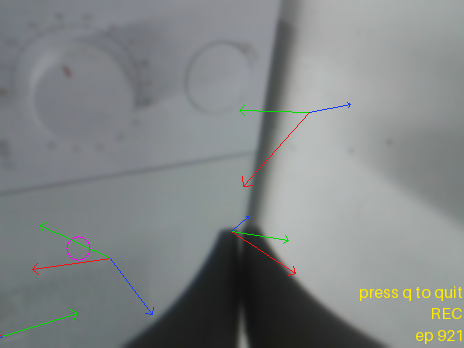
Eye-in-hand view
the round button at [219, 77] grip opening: 1.3 inches
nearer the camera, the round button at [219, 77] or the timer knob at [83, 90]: the timer knob
